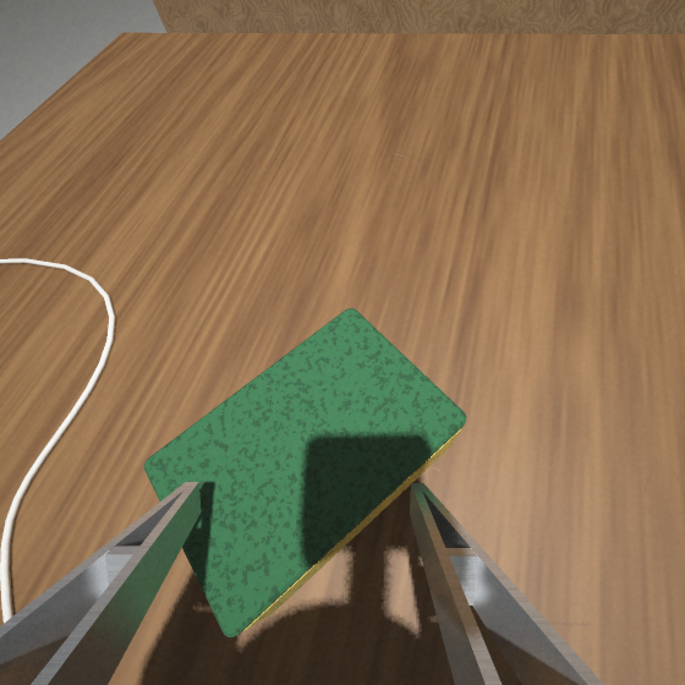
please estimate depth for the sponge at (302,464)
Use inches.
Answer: 4.7
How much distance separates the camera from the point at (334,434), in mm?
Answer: 123
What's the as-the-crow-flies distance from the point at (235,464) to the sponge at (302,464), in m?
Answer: 0.023
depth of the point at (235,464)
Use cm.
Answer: 12.2
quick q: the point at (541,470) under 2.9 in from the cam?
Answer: No.
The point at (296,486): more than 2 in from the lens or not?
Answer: Yes.
